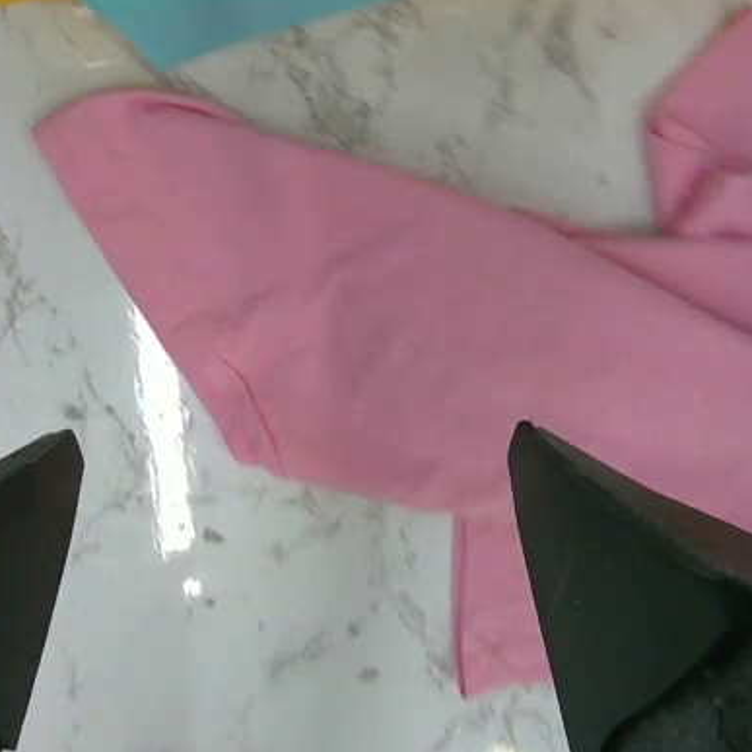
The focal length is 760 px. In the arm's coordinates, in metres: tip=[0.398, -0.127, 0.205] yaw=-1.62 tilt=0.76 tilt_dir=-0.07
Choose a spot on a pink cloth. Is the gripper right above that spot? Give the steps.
Pink cloth: pixel (364, 321)
Where the gripper would land: (286, 342)
Error right in the picture: about 0.036 m
Error up in the picture: about 0.009 m
Picture right, in the arm's axes = (cos(yaw), sin(yaw)) = (cos(-1.62), sin(-1.62)) = (-0.049, -0.999)
Picture up, in the arm's axes = (-sin(yaw), cos(yaw)) = (0.999, -0.049)
Move = error right * picture right + error up * picture up = 0.036 * (-0.049, -0.999) + 0.009 * (0.999, -0.049) = (0.007, -0.036) m
New position = tip + move = (0.398, -0.127) + (0.007, -0.036) = (0.405, -0.163) m
Length of the move = sqrt(0.007^2 + (-0.036)^2) = 0.037 m
Lined up (within 0.02 m)? 0.037 >= 0.02, so no
